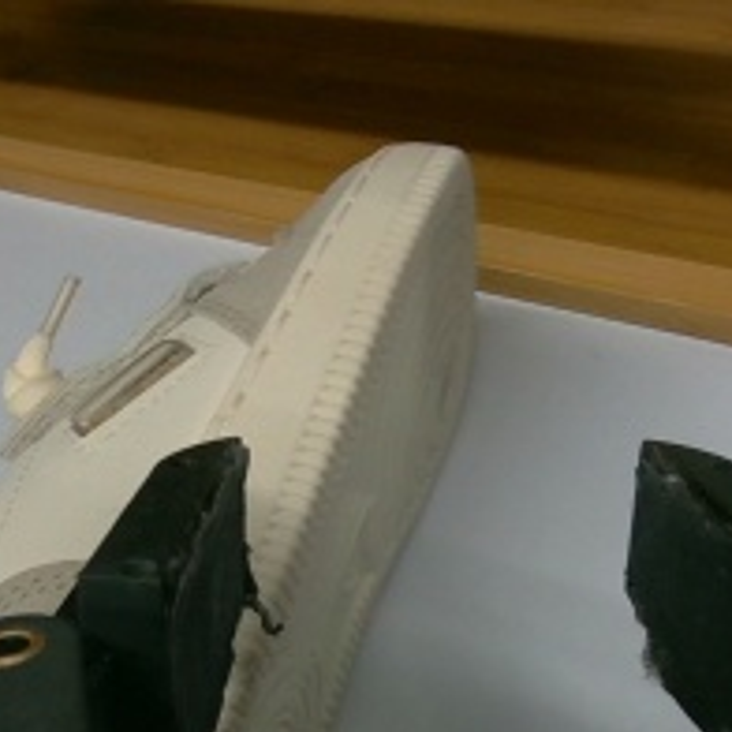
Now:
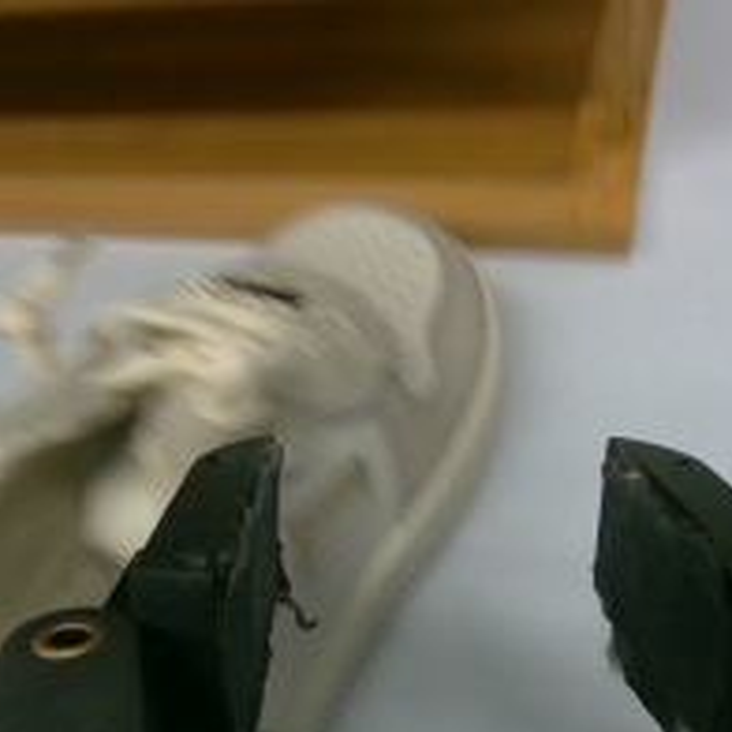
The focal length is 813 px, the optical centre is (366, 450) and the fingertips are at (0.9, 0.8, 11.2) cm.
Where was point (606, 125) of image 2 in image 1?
out of view
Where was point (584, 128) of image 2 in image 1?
out of view
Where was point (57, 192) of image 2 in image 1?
[270, 200]
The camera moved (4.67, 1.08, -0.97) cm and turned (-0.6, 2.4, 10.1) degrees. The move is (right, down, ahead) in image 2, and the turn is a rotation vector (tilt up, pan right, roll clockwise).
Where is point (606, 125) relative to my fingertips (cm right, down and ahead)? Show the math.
In image 1: out of view, so can't triangulate
Depth ≈ 22.9 cm
Right of the camera = (x - centre x) * depth / focal length = (606 - 366) * 22.9 / 813 = 6.8 cm
Down from the camera = (y - centre y) * depth / focal length = (125 - 450) * 22.9 / 813 = -9.2 cm
From the fingertips = (right, down, depth) - fingertips = (6.8, -9.2, 22.9) - (0.9, 0.8, 11.2) = (5.9, -10.0, 11.7) cm
Between the fingers? no
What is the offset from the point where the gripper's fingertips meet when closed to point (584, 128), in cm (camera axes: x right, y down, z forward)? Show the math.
In image 1: out of view, so can't triangulate
Depth ≈ 23.3 cm
Right of the camera = (x - centre x) * depth / focal length = (584 - 366) * 23.3 / 813 = 6.2 cm
Down from the camera = (y - centre y) * depth / focal length = (128 - 450) * 23.3 / 813 = -9.2 cm
From the fingertips = (right, down, depth) - fingertips = (6.2, -9.2, 23.3) - (0.9, 0.8, 11.2) = (5.3, -10.0, 12.1) cm
Between the fingers? no
